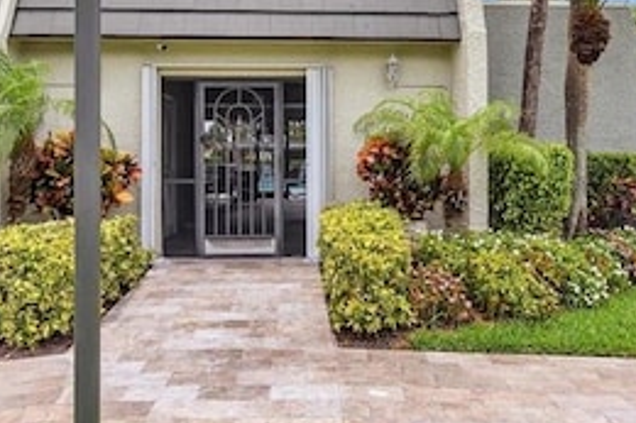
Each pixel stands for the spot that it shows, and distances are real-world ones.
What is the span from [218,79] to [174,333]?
4717mm

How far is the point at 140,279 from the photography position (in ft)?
26.8

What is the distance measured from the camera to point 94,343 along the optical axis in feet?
8.76

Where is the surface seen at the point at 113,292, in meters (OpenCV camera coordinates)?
(-2.24, 0.86, 7.35)

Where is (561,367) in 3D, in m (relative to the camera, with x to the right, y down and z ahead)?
(1.92, 1.23, 5.44)

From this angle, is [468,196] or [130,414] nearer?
[130,414]

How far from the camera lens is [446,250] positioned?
712cm

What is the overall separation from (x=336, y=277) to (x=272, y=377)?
141 cm

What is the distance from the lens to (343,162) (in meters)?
9.61

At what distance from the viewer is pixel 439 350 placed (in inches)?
228

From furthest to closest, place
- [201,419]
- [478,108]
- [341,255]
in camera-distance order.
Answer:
1. [478,108]
2. [341,255]
3. [201,419]

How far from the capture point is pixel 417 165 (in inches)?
339

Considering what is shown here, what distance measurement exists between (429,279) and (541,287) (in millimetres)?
1187

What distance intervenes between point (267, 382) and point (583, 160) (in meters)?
5.68

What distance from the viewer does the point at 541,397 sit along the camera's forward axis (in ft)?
15.8

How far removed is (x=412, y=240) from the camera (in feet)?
24.2

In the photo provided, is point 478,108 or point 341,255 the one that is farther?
point 478,108

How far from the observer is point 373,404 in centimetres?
463

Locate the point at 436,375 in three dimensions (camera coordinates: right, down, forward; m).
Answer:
(0.90, 1.23, 5.22)

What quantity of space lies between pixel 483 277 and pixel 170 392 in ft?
10.9

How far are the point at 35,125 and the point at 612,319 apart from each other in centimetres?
619

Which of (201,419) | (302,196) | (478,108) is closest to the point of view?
(201,419)

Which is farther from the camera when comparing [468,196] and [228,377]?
[468,196]
